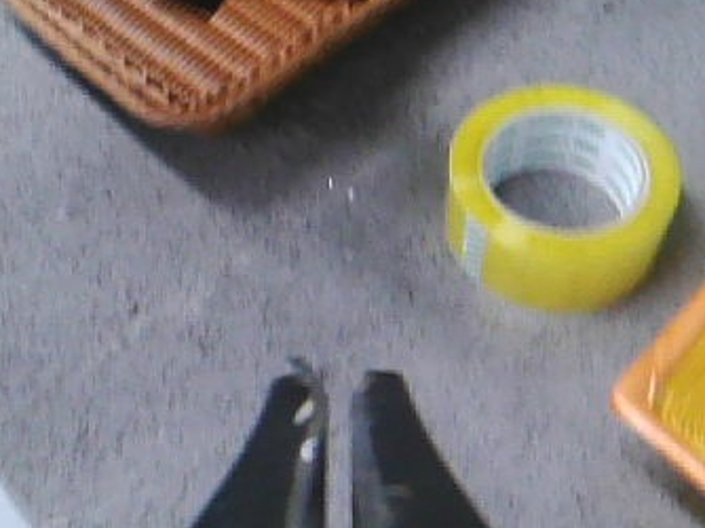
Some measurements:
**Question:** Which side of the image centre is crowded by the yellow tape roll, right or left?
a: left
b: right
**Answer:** b

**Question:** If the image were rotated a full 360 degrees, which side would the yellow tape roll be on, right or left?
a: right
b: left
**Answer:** a

